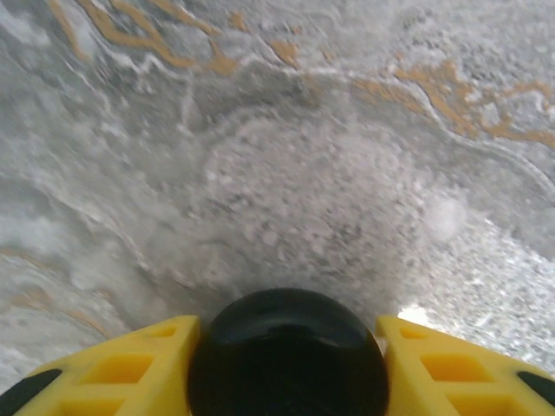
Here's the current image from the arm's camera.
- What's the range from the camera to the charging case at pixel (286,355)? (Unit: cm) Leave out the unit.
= 7.1
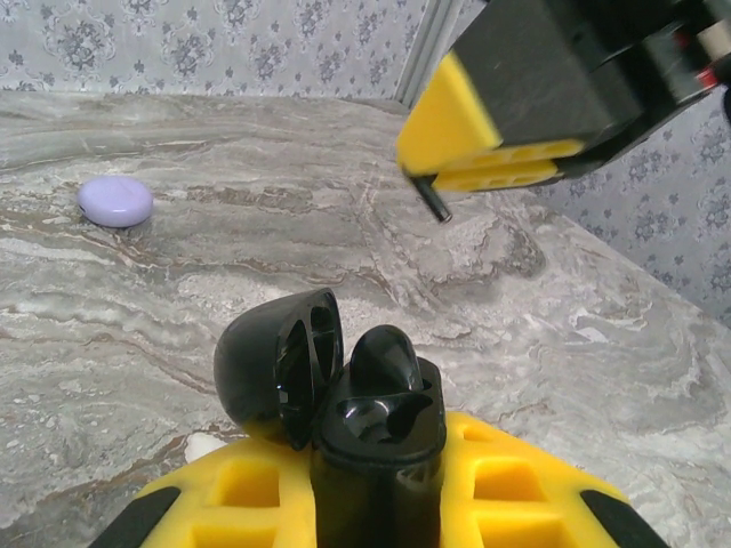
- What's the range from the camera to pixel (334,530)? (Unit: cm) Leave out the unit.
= 6.4
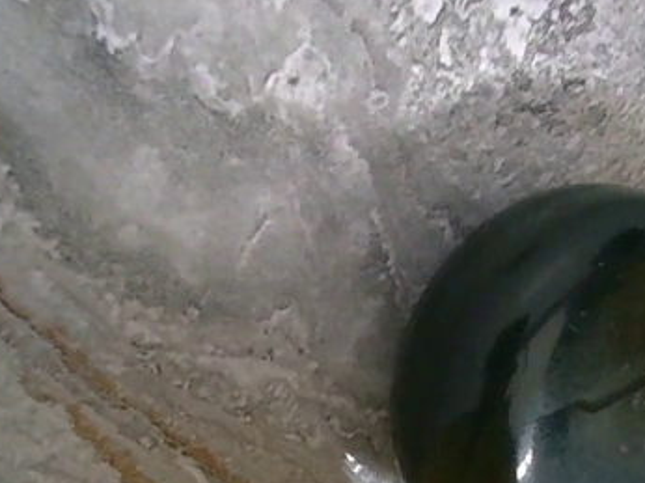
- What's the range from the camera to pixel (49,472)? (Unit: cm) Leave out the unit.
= 7.4
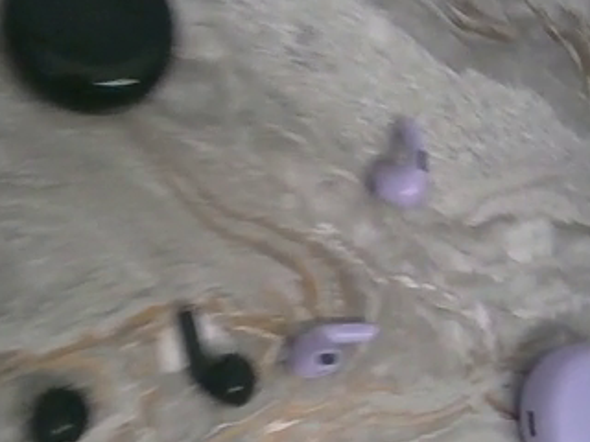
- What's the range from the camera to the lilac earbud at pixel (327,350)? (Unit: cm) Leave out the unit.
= 21.3
